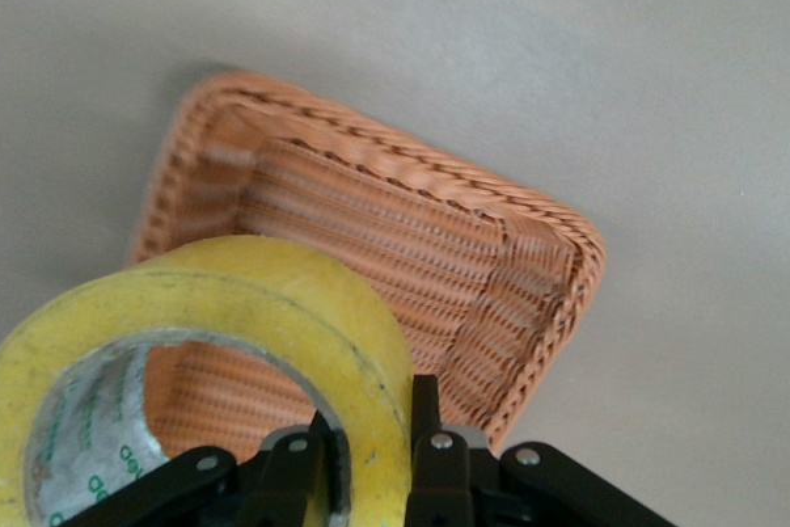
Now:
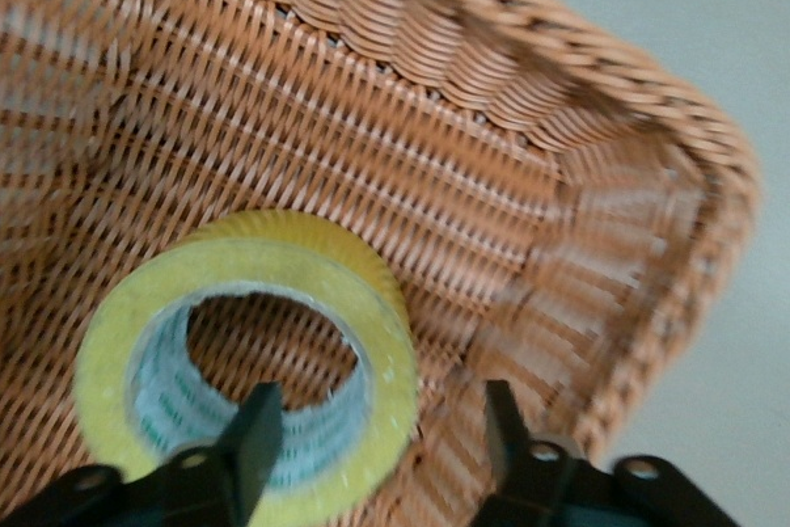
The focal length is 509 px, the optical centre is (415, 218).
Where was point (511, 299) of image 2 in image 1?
[479, 307]
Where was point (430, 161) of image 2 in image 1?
[424, 230]
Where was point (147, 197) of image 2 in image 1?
hidden
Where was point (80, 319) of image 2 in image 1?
hidden
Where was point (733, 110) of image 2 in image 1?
[611, 179]
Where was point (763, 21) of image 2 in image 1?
[624, 125]
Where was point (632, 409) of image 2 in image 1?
[545, 369]
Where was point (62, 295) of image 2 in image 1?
hidden
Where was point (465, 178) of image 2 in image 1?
[446, 238]
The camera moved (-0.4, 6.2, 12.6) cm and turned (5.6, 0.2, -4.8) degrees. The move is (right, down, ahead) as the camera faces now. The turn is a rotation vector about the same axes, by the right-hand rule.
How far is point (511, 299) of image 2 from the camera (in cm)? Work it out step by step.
In image 1: (479, 307)
Lens distortion: small
With the camera's turn undone = (479, 307) rotated by (-5.6, -0.2, 4.8) degrees = (469, 364)
Disparity in y = 364 - 299 = 65 px
Pixels from centre = 364 - 218 = 146 px
Depth = (focal length · move down - pixels from centre · move ahead) / disparity = (509 · 6.2 - 146 · 12.6) / 65 = (3155.8 - 1839.6) / 65 = 1316.2 / 65 = 20.2 cm
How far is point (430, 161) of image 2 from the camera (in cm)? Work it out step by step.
In image 1: (424, 230)
Lens distortion: small
With the camera's turn undone = (424, 230) rotated by (-5.6, -0.2, 4.8) degrees = (419, 281)
Disparity in y = 281 - 161 = 120 px
Pixels from centre = 281 - 218 = 63 px
Depth = (focal length · move down - pixels from centre · move ahead) / disparity = (509 · 6.2 - 63 · 12.6) / 120 = (3155.8 - 793.8) / 120 = 2362 / 120 = 19.7 cm
